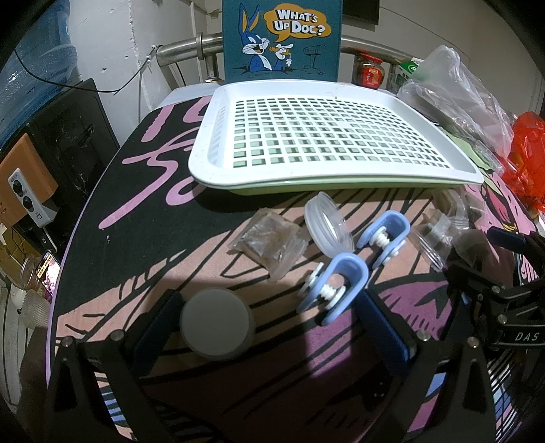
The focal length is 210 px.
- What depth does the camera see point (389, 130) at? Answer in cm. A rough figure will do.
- 23 centimeters
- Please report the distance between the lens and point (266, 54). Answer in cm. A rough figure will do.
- 33 centimeters
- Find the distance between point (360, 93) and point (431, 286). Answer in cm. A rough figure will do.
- 33 centimeters
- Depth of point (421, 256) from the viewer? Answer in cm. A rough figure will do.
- 13 centimeters
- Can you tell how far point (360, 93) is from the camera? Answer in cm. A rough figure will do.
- 29 centimeters
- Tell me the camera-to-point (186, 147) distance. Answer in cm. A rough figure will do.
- 21 centimeters
